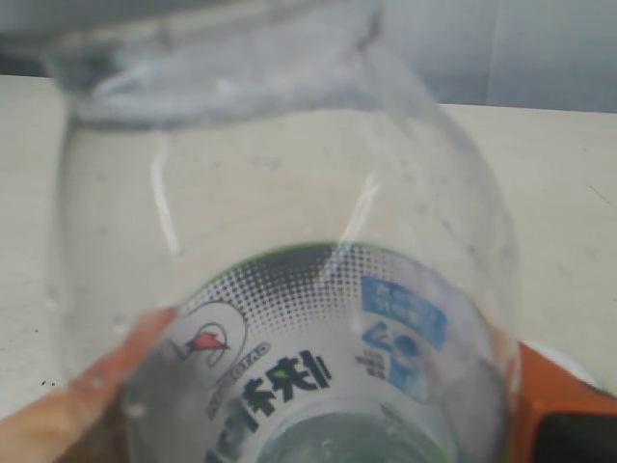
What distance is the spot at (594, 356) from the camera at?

about 24.6 centimeters

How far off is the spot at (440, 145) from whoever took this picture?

about 42.6 centimeters

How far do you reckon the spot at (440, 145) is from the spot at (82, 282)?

about 30.8 centimeters

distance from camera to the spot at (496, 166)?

about 39.8 centimeters

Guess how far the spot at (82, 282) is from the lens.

about 31.6 centimeters

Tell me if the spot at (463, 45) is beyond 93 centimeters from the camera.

no

